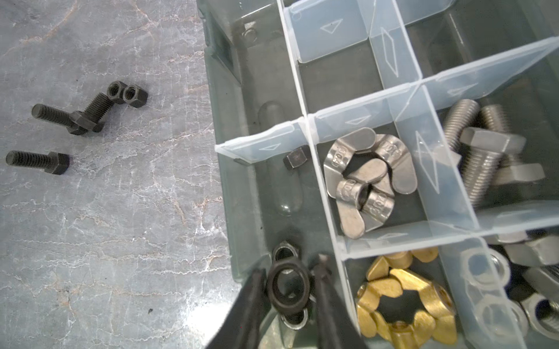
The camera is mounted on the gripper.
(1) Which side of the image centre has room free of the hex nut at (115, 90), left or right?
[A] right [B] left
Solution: A
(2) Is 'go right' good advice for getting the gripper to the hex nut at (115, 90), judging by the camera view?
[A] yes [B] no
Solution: B
